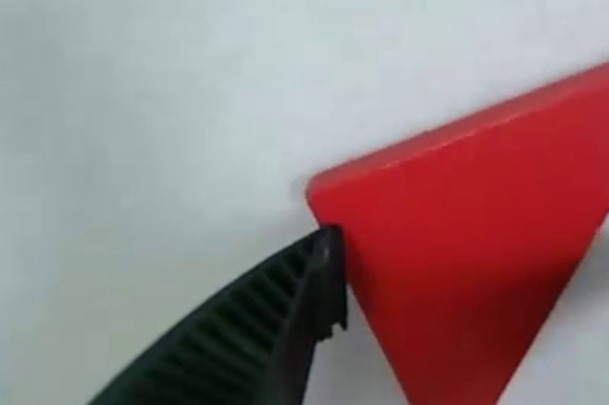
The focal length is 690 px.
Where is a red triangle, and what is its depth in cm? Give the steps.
Pixel: (472, 220)
Endpoints: (387, 148), (579, 262)
Size in pixels = sqrt((579 - 387)**2 + (262 - 148)**2) = 223 px
Actual size ~ 4.5 cm
Depth = focal length * actual size / size in pixels = 690 * 4.5 / 223 = 13.9 cm
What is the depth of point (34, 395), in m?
0.15
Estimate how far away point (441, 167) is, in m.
0.13
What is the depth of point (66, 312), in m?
0.15
